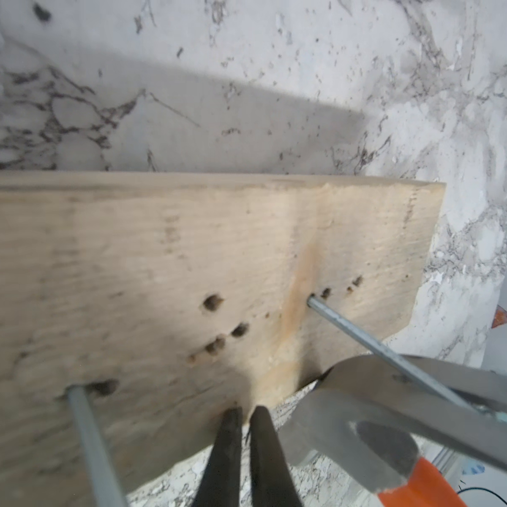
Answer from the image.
Input: Vertical offset of the wooden board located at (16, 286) w.r.t. gripper axis, gripper frame. Reply in plain English.
Output: Approximately 6.2 cm up.
Input: which way to nudge the arm for the wooden board, left or right
Reply in plain English.
Output: It's left for the wooden board.
